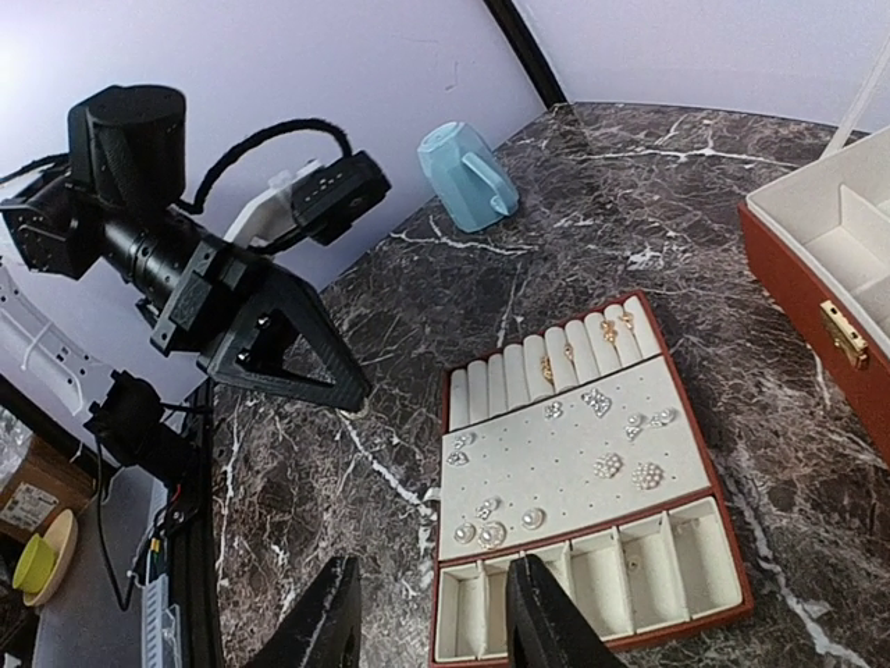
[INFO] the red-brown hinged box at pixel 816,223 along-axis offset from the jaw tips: 0.19 meters.
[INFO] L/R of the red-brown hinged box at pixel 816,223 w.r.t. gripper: Right.
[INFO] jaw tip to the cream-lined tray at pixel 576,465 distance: 0.17 meters.
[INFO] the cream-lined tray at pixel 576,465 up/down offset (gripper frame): Down 0.08 meters.
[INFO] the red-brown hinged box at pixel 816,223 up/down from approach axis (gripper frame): Up 0.05 meters.
